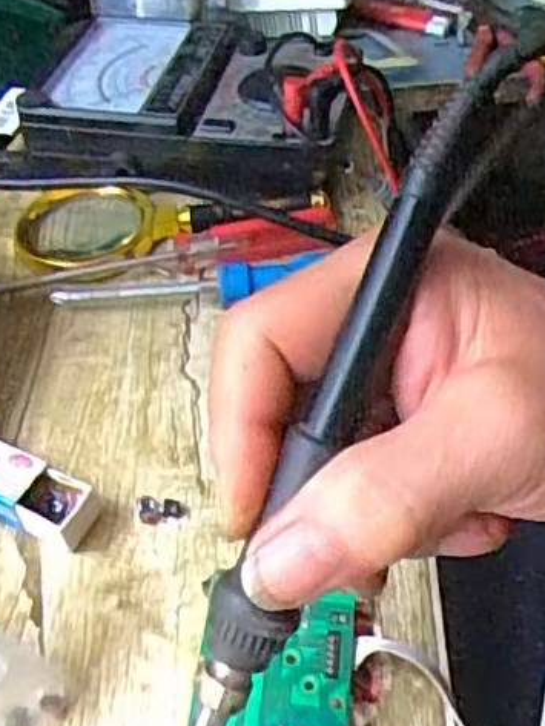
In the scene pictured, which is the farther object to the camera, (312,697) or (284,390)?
(312,697)

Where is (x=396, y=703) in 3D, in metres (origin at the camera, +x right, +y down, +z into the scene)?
(0.038, 0.104, 0.263)

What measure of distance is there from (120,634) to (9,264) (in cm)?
20.7

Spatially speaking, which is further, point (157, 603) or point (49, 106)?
point (49, 106)

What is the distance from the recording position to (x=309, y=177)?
0.43 metres

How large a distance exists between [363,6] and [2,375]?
1.337 feet

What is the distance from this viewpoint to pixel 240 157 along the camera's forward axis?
0.43 m

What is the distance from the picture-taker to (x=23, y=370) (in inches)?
14.52

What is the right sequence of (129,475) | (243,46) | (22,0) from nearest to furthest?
(129,475) → (243,46) → (22,0)

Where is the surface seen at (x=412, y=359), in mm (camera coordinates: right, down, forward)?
(32, -1, 201)

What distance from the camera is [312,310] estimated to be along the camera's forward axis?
202mm

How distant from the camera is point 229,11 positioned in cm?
59.4

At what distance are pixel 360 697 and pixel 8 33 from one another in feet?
1.76

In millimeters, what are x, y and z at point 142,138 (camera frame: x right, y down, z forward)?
(-65, -112, 434)

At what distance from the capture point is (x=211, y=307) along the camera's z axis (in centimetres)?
39.0

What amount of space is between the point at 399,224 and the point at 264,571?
0.08m

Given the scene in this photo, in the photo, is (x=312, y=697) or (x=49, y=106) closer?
(x=312, y=697)

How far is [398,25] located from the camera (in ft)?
2.04

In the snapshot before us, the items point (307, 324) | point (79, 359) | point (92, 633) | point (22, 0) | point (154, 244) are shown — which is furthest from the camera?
point (22, 0)

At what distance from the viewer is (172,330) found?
383mm

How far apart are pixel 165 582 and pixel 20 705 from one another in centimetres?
5.9

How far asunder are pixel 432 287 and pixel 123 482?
0.17m

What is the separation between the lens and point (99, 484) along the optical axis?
1.058ft
